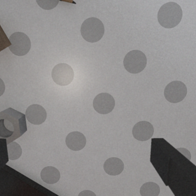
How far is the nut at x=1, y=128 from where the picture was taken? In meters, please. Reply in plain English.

The distance between the lens and the nut at x=1, y=128 is 0.159 m.

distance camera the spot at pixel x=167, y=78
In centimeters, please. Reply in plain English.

The spot at pixel x=167, y=78 appears at a camera distance of 16.7 cm.

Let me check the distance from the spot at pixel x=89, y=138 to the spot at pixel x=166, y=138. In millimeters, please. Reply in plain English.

The distance separating the spot at pixel x=89, y=138 and the spot at pixel x=166, y=138 is roughly 88 mm.

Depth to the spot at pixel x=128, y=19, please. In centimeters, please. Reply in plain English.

Measured from the camera, the spot at pixel x=128, y=19 is 15.5 cm away.

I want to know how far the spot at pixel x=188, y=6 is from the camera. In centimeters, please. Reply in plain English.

The spot at pixel x=188, y=6 has a depth from the camera of 15.6 cm.

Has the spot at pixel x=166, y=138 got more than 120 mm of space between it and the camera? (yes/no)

yes

